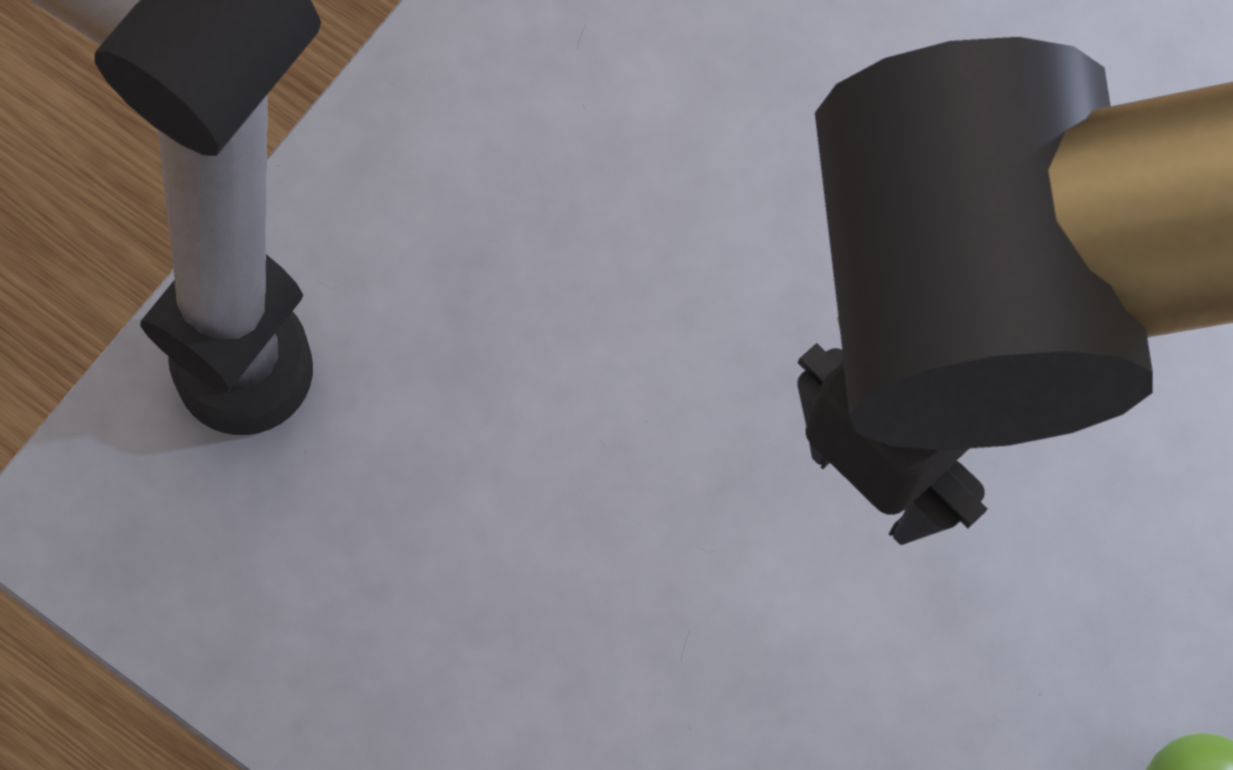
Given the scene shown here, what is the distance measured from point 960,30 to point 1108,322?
70.1 cm

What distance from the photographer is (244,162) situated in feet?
3.388

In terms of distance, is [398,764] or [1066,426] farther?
[398,764]

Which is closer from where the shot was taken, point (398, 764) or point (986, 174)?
point (986, 174)

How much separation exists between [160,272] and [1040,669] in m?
1.012

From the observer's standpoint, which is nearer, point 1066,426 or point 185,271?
point 1066,426

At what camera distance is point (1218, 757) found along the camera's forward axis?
129.2cm

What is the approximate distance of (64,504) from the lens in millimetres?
1385

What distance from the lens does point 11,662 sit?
201.5 centimetres

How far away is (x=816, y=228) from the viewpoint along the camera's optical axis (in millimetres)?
1446

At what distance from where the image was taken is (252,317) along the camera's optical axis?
1274 millimetres

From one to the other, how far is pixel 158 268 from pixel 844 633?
3.101 feet

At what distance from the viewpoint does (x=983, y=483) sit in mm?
1399

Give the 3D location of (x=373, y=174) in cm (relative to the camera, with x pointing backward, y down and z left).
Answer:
(-145.2, -12.2, 14.1)

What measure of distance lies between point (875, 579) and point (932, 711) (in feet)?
0.259

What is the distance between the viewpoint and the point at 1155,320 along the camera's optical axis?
0.833 metres

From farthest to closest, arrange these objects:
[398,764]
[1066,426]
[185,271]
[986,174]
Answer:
1. [398,764]
2. [185,271]
3. [1066,426]
4. [986,174]

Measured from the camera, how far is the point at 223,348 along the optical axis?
128.9 cm

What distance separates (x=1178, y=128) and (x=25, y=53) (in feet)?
5.100

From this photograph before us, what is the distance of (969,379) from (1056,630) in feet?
1.898

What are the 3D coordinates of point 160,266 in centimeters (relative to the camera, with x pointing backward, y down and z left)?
(-212.7, -10.1, 38.8)

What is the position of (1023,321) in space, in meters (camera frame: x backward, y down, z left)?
(-0.807, -0.020, -0.131)

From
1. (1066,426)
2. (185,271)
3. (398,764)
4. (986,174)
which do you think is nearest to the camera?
(986,174)
